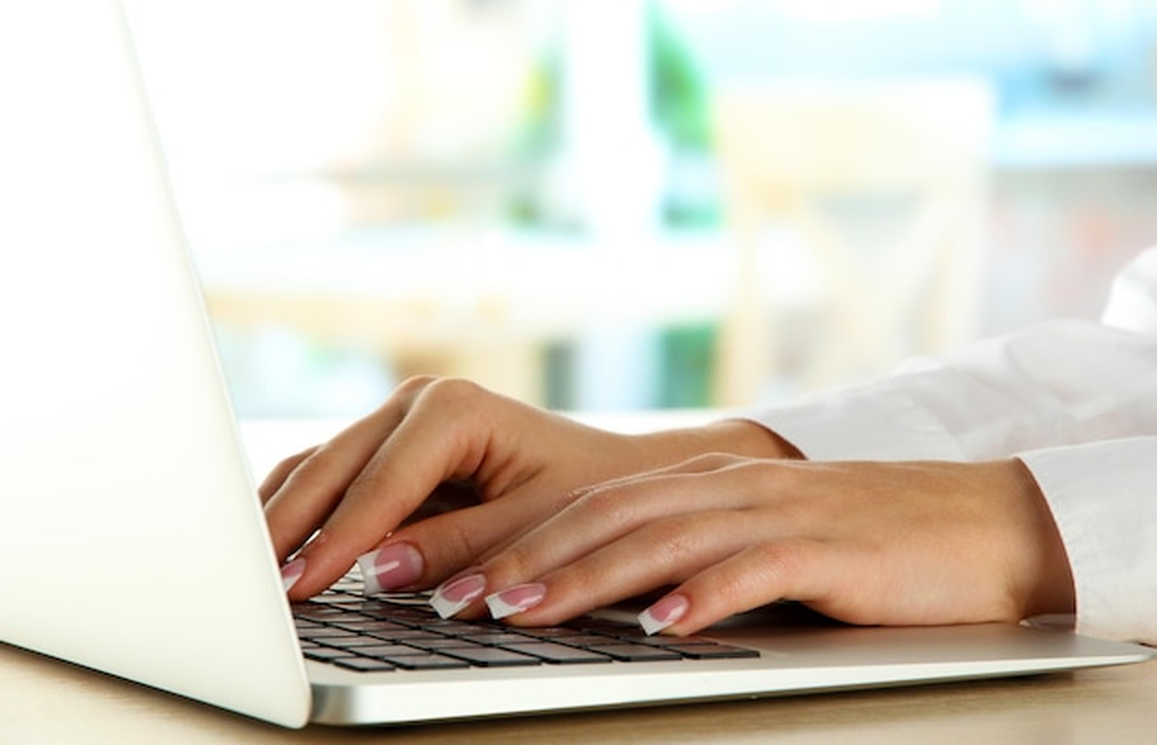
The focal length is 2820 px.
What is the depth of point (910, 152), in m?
3.894
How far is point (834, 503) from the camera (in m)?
0.773
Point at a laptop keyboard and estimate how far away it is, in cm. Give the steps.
Pixel: (468, 640)
Edge pixels: (294, 622), (756, 655)
Size in the image = √((756 - 294)² + (655 - 622)²) = 463 px
Physical size ≈ 11.3 cm
Depth = focal length × physical size / size in the image = 2820 × 11.3 / 463 = 68.8 cm
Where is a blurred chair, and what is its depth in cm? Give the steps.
Pixel: (847, 228)
Edge pixels: (769, 398), (910, 84)
Size in the image = √((910 - 769)² + (398 - 84)²) = 344 px
Physical size ≈ 48.6 cm
Depth = focal length × physical size / size in the image = 2820 × 48.6 / 344 = 398.4 cm
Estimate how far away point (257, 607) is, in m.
0.609
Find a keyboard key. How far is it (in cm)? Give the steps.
Pixel: (560, 653)
Edge pixels: (511, 647), (612, 660)
Size in the image = √((612 - 511)² + (660 - 647)²) = 102 px
Physical size ≈ 2.4 cm
Depth = focal length × physical size / size in the image = 2820 × 2.4 / 102 = 66.4 cm
